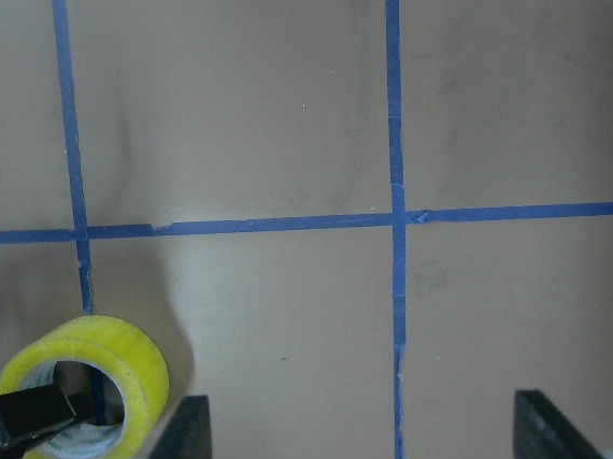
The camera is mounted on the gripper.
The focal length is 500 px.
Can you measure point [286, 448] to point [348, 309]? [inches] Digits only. 5.1
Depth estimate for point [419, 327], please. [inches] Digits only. 15.6
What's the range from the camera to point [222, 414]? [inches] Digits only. 16.2
